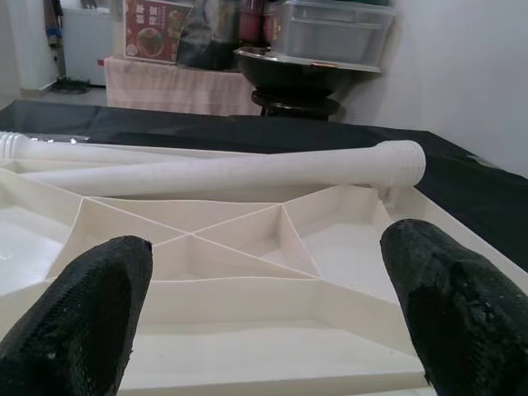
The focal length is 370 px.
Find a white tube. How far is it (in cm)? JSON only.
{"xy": [393, 163], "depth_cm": 35.6}
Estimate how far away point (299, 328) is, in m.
0.213
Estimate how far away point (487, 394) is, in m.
0.063
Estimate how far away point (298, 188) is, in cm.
35.2
